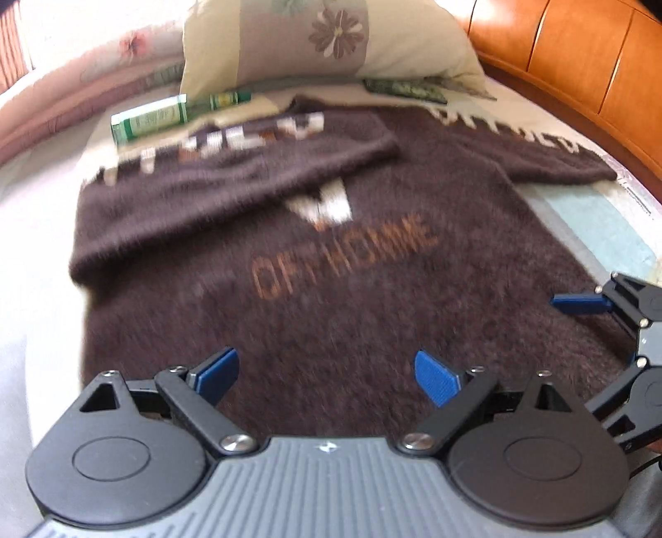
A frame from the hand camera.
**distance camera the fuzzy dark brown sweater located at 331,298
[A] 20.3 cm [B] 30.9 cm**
A

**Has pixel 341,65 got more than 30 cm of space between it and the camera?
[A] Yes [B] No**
A

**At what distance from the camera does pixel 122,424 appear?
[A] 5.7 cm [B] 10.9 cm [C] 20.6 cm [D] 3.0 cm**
A

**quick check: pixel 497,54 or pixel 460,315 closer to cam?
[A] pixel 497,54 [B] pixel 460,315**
B

